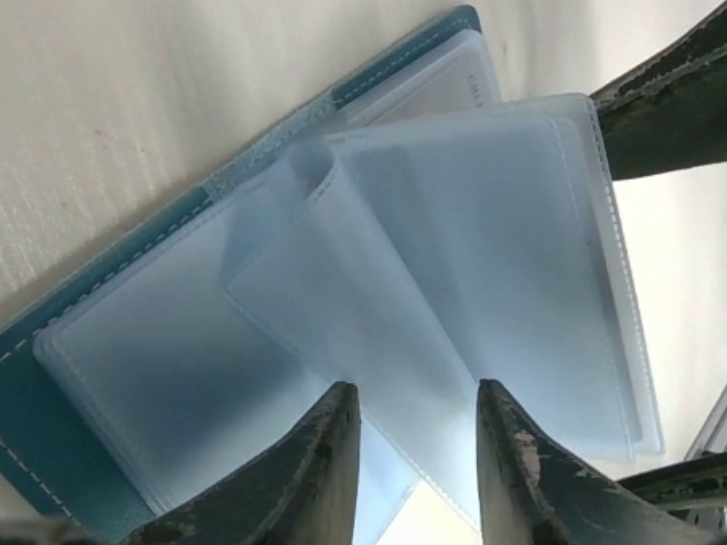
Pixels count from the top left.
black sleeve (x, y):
not in the image
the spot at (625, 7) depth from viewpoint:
0.271m
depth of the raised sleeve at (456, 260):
0.146m
